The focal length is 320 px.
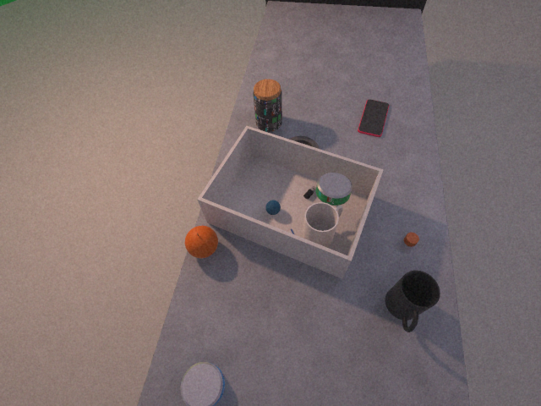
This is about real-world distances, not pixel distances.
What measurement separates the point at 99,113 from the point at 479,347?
2469mm

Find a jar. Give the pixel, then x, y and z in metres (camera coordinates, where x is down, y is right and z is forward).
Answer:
(268, 105), at (-0.283, -0.006, 0.933)

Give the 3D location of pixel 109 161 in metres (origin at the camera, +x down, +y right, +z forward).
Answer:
(-0.245, -0.962, 1.923)

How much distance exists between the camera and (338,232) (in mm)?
839

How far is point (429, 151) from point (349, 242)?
40.4 cm

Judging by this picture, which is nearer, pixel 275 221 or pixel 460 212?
pixel 275 221

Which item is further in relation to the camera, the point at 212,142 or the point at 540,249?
the point at 212,142

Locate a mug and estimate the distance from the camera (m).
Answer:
(321, 222), 0.835 m

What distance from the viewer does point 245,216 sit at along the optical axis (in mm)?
739

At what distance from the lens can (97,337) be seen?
1411 millimetres

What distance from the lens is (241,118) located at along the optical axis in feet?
3.503

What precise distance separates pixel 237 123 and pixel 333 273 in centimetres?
57.6

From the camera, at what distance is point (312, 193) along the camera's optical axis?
35.10 inches

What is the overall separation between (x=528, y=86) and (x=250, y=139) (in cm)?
222.4

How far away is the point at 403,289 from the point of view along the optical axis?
0.756 metres

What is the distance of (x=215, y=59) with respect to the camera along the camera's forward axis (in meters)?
2.396

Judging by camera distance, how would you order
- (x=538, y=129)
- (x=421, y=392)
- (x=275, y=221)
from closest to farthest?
(x=421, y=392) < (x=275, y=221) < (x=538, y=129)

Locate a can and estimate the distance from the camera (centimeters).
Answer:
(202, 385), 64.1 centimeters

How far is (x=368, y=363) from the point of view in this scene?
0.683 m

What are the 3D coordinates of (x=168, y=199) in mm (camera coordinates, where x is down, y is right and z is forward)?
(-21, -561, 1772)
